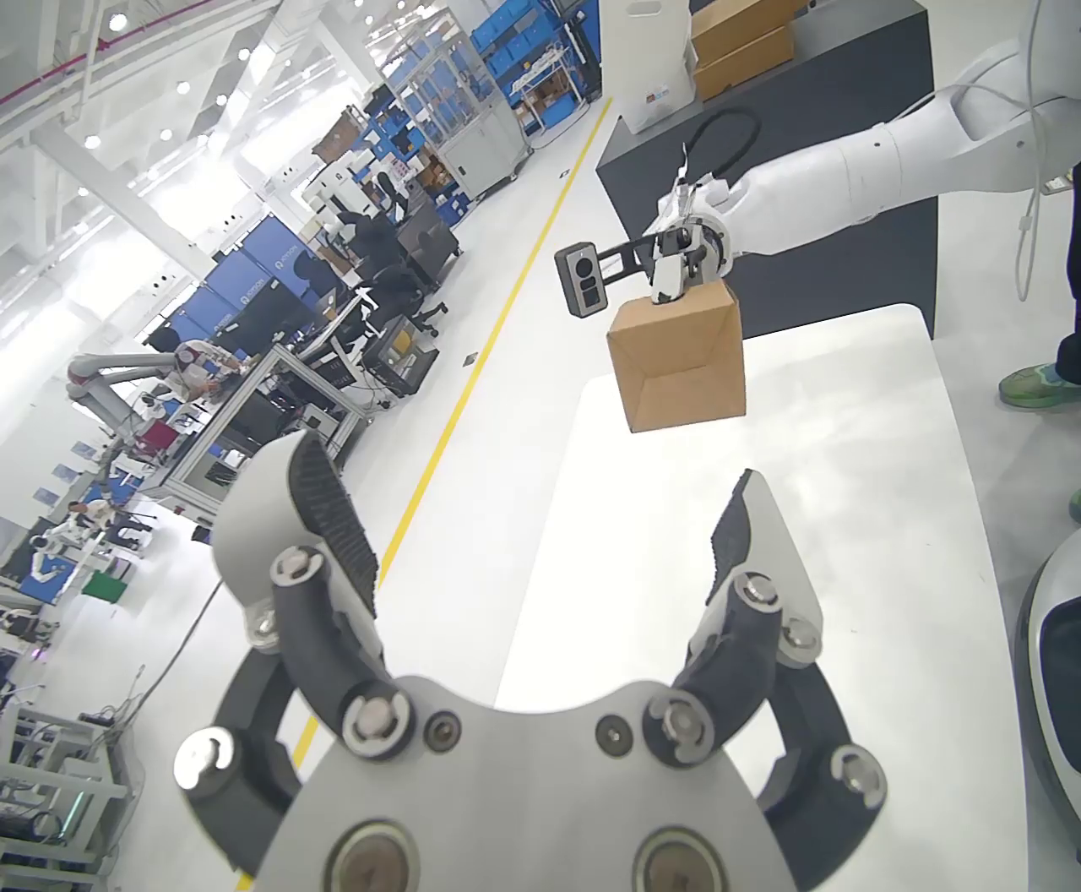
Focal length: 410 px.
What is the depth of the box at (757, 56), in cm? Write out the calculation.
Real span ≈ 21.2 cm
Opposite edges: (696, 85), (792, 41)
Span in the image = √((792 − 696)² + (85 − 41)²) = 106 px
Depth = focal length × real span / span in the image = 410 × 21.2 / 106 = 82.0 cm
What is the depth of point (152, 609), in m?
4.067
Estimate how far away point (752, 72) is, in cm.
83.9
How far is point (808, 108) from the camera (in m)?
0.817
